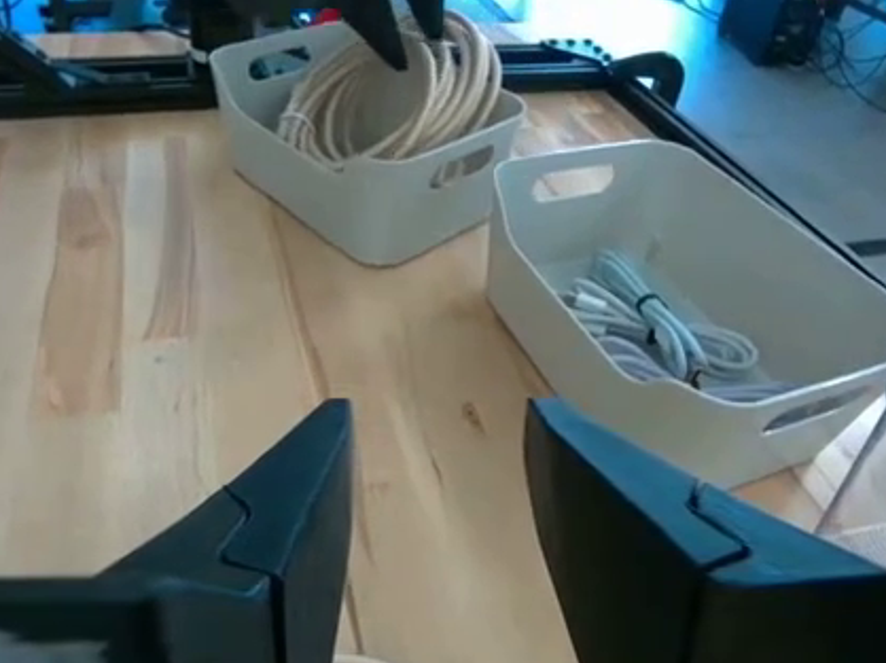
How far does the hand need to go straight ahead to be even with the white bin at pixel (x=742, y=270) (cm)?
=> 28.1 cm along the approach axis.
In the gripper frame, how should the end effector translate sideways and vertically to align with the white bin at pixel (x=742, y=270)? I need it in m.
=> Go 0.191 m right and 0.057 m down.
